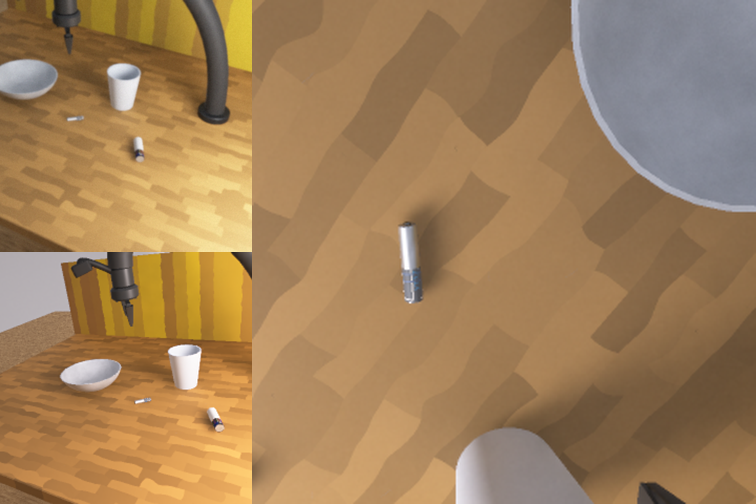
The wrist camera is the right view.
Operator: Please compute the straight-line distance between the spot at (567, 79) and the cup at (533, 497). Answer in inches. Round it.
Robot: Looks like 8 inches.
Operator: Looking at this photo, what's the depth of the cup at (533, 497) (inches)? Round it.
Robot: The camera is 12 inches from the cup at (533, 497).
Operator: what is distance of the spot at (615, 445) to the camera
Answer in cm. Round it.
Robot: 41 centimetres.
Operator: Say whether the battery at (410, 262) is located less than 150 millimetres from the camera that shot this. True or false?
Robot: false
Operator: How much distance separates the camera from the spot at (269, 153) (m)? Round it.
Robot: 0.33 metres.
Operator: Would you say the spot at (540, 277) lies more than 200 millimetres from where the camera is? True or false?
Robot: true
